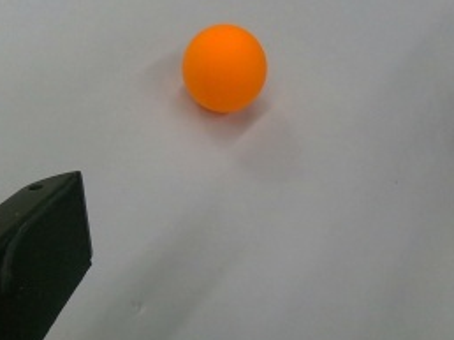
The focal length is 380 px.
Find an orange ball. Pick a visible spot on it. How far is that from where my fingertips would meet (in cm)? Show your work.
Where the fingertips would meet: pixel (270, 186), depth ≈ 11.2 cm
Orange ball: pixel (226, 67), depth ≈ 17.0 cm
Ahead = object depth - fingertip depth = 17.0 - 11.2 = 5.8 cm
Right of the fingertips ≈ -1.4 cm
Down from the fingertips ≈ -5.2 cm
Distance = √(ahead² + right² + down²) = √(5.8² + (-1.4)² + (-5.2)²) = 7.9 cm
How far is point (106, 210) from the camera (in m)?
0.160
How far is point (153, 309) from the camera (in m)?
0.146
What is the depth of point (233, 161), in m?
0.184
